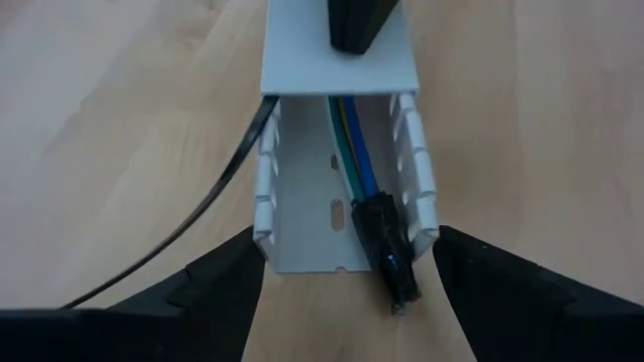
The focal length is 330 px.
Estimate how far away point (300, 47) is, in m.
0.110
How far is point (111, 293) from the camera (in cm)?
12.0
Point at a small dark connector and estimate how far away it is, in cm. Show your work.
Position in the image: (387, 247)
Edges: (368, 198), (409, 301)
Apparent size = sqrt((409 - 368)^2 + (301 - 198)^2) = 111 px
Actual size ≈ 3.7 cm
Distance from the camera = focal length * actual size / apparent size = 330 * 3.7 / 111 = 11.0 cm
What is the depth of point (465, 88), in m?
0.165
